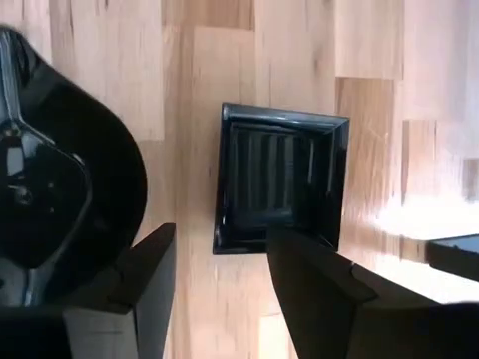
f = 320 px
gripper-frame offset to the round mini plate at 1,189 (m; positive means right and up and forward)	[-0.08, +0.01, +0.01]
